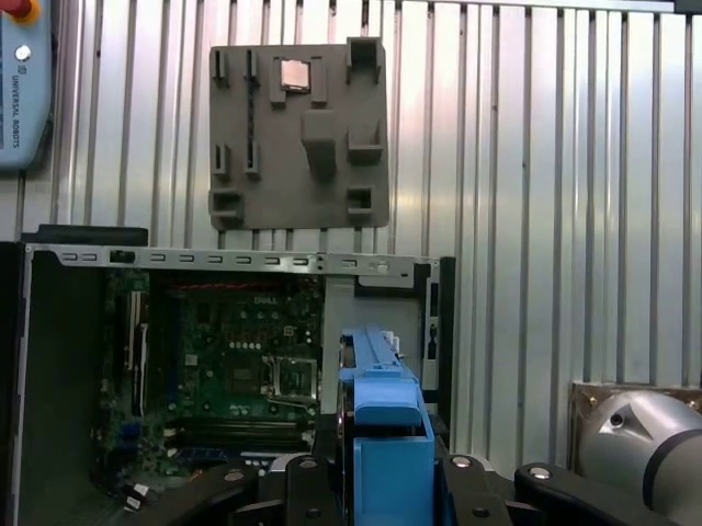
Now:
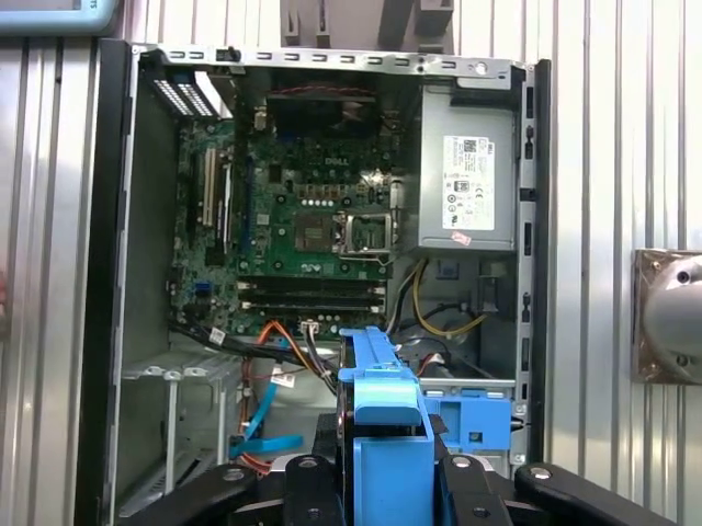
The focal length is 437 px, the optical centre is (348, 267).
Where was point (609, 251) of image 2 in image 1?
[546, 383]
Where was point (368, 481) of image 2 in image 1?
moved
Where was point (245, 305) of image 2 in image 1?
[170, 453]
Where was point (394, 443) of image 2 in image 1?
moved
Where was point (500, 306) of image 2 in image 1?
hidden
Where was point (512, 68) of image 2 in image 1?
[416, 265]
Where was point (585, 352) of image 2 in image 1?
hidden
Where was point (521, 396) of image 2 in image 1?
out of view
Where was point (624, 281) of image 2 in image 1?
[561, 413]
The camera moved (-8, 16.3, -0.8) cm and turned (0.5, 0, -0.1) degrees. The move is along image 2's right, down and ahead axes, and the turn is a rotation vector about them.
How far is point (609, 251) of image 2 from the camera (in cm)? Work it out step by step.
Same point in image 1: (546, 383)
Lens distortion: small
Corrected for the turn = (546, 383) rotated by (-0.5, 0, 0.1) degrees = (546, 387)
Disparity in y = 387 - 251 = 136 px
Pixels from centre = 387 - 267 = 120 px
Depth = (focal length × move down - pixels from centre × move ahead) / disparity = (437 × 16.3 - 120 × (-0.8)) / 136 = (7123.1 - (-96)) / 136 = 7219.1 / 136 = 53.1 cm
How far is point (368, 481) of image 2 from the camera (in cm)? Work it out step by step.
Same point in image 1: it moved, so can't triangulate
Depth by eye ≈ 11.5 cm
